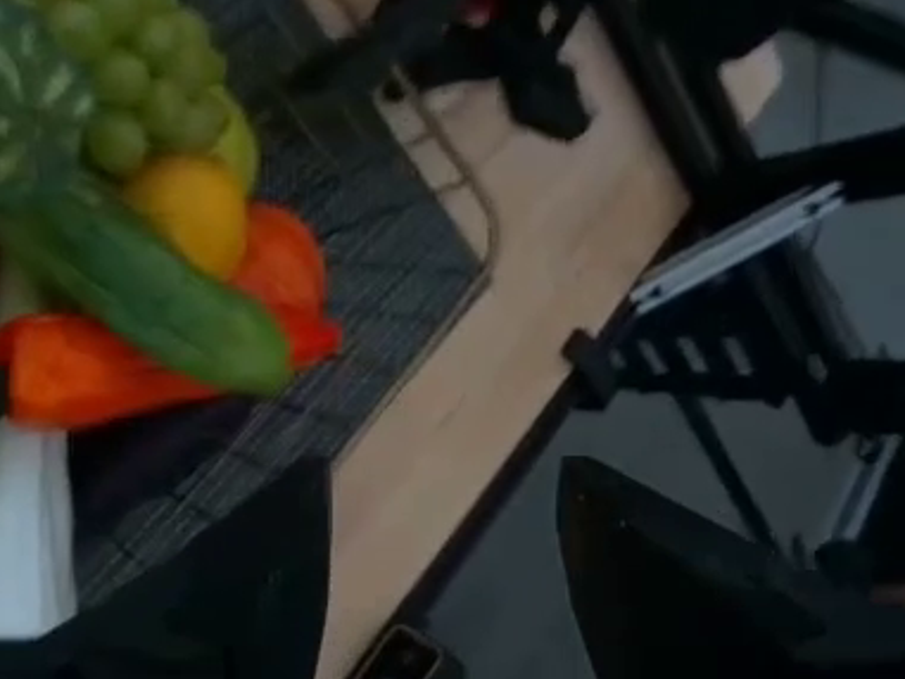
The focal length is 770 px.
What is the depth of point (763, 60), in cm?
65.8
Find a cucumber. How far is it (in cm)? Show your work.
Pixel: (86, 248)
Edge pixels: (109, 329), (170, 250)
Size in the image = sqrt((170 - 109)**2 + (329 - 250)**2) = 100 px
Physical size ~ 3.0 cm
Distance from the camera = focal length * physical size / size in the image = 770 * 3.0 / 100 = 23.1 cm
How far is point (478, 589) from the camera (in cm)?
49.7
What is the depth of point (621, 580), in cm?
8.4
